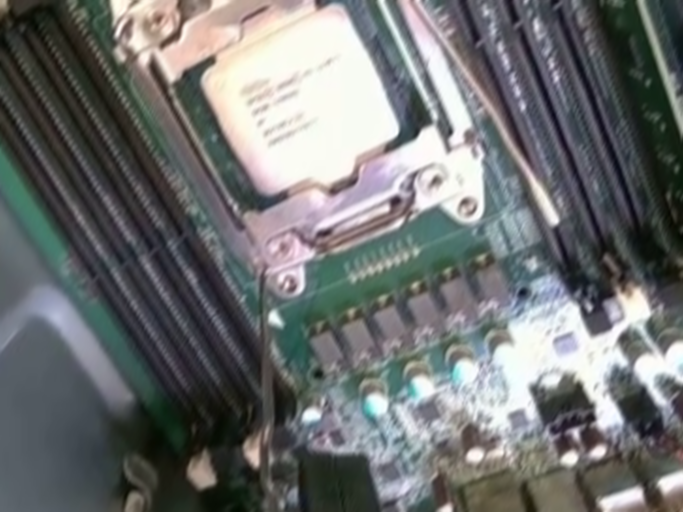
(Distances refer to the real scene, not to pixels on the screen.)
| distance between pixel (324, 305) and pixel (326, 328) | 0.7cm |
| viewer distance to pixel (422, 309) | 21.7cm |
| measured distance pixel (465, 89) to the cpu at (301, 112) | 4.3cm |
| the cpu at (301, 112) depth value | 19.3cm |
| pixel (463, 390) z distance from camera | 23.6cm |
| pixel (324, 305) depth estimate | 22.4cm |
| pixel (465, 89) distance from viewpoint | 19.7cm |
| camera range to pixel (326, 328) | 22.2cm |
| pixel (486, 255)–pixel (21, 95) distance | 13.7cm |
